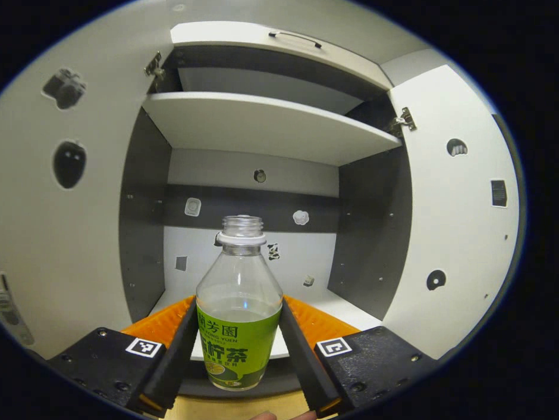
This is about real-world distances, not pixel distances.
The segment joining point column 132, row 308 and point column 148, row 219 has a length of 0.184 m.
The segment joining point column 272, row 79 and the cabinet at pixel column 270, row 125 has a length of 0.165 m.
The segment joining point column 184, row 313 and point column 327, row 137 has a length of 0.386 m.
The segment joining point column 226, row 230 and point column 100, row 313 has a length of 0.164 m.
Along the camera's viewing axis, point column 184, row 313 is 0.097 m out.
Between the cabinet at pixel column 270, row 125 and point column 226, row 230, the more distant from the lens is the cabinet at pixel column 270, row 125.
